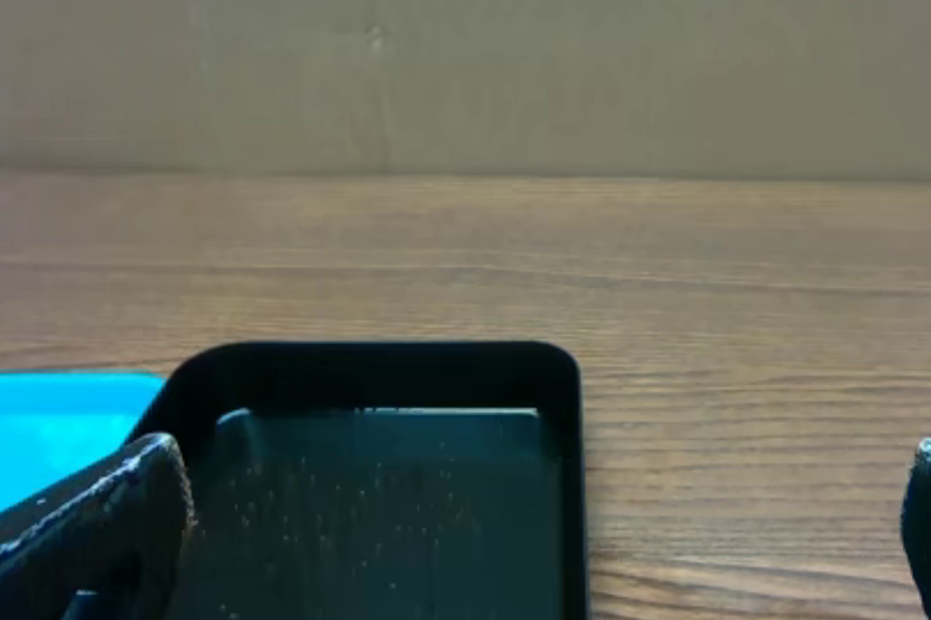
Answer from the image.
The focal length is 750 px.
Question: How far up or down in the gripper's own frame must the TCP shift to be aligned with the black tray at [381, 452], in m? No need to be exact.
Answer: 0.17 m down.

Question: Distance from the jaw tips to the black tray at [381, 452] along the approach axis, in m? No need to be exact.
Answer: 0.19 m.

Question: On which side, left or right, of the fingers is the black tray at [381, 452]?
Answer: Left.

